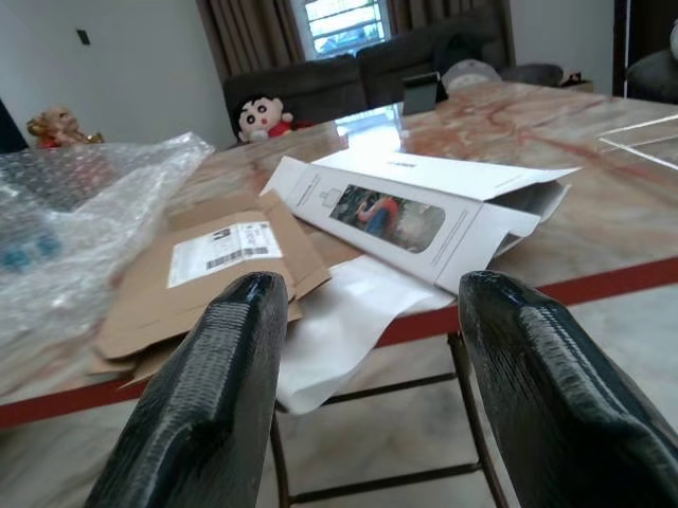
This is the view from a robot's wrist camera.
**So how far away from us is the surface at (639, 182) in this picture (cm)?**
about 31.8 centimeters

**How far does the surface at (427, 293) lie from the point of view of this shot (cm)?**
about 24.8 centimeters

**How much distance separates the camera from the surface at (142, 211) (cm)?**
about 41.2 centimeters

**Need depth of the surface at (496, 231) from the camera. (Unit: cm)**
about 24.0 centimeters

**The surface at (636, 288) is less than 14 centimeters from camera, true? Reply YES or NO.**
NO

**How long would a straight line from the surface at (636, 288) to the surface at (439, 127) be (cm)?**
about 47.8 centimeters

